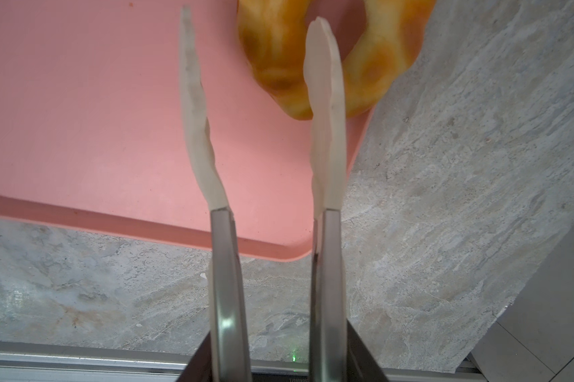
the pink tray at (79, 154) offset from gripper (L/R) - left by 13.5 cm
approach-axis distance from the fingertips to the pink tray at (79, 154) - 8.9 cm
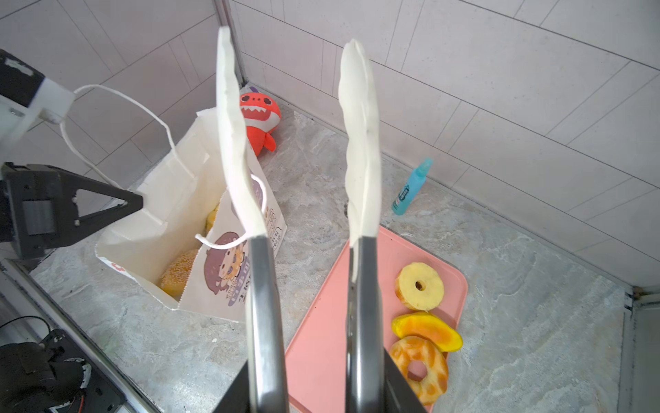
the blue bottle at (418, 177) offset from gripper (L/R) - right by 20.4 cm
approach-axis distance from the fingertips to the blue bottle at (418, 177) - 38.4 cm
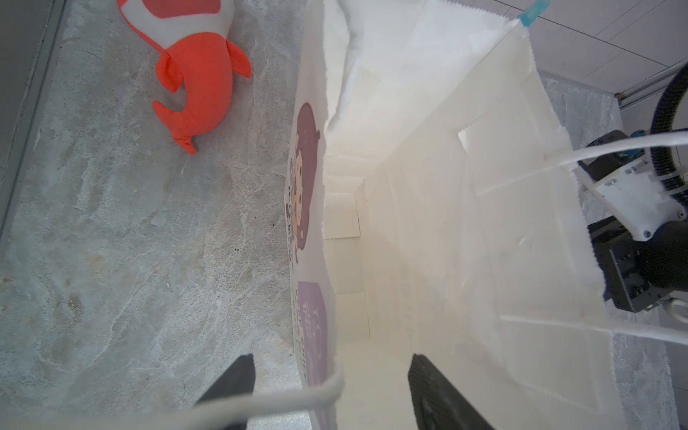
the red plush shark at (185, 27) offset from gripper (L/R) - left by 16.6 cm
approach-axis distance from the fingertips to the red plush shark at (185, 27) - 28.6 cm
